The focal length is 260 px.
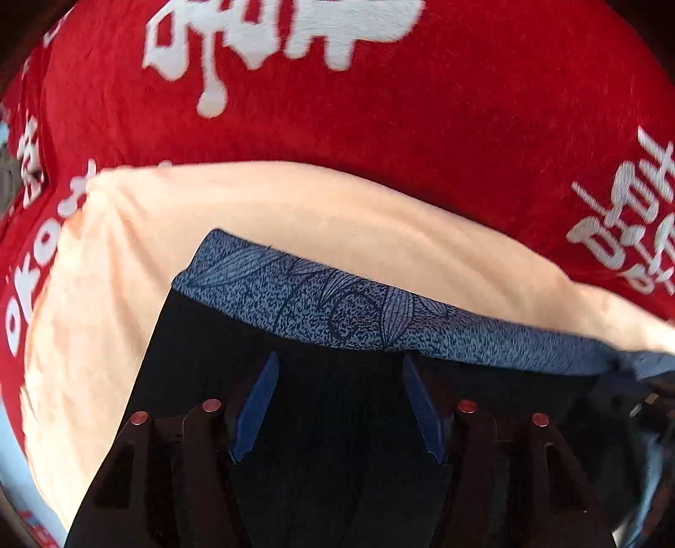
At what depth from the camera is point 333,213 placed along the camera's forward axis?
0.153m

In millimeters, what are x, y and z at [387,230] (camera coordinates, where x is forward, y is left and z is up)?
(151, -29, 33)

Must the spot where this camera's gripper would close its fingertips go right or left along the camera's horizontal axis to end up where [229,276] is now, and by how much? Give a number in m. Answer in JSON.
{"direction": "left", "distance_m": 0.053}

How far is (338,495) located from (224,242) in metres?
0.133

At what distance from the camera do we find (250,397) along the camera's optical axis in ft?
0.255

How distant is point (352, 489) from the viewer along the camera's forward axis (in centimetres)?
8.9

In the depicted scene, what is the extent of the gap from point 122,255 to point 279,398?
163mm

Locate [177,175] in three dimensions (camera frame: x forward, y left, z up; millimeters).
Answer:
(173, 134, 93)

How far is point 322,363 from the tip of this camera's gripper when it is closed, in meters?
0.019

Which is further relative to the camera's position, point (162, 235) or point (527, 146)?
point (162, 235)

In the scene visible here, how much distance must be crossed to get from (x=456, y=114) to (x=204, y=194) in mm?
170

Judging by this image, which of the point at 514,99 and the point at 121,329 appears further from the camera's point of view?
the point at 121,329

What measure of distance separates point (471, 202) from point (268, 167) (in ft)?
0.445

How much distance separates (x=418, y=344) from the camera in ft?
0.374

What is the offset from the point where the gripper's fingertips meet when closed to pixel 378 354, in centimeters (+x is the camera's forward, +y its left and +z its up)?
(-1.4, -1.8, 0.4)

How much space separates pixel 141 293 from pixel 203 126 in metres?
0.119

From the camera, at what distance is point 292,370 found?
11.1cm

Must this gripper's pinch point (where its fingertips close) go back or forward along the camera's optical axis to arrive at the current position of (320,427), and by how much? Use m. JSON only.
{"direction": "back", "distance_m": 0.030}

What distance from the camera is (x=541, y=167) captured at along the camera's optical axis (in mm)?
105

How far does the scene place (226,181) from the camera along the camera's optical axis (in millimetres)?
166

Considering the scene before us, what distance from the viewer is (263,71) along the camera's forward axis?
101 mm

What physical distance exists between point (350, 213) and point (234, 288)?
8.1 cm

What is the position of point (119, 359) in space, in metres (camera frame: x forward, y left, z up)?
(0.116, 0.138, -0.045)

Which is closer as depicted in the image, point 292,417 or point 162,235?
point 292,417

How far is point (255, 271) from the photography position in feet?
0.395
